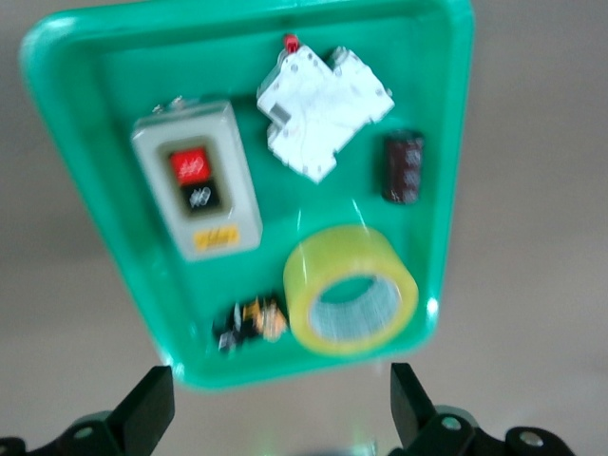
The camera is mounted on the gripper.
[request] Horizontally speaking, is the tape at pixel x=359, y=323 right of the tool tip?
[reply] yep
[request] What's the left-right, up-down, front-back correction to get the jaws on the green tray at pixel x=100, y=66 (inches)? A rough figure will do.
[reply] left by 5, up by 6, forward by 3
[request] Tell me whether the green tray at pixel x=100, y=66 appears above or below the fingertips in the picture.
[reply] above
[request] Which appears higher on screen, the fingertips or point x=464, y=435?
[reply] the fingertips
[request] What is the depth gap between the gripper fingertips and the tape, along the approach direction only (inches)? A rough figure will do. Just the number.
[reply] 7
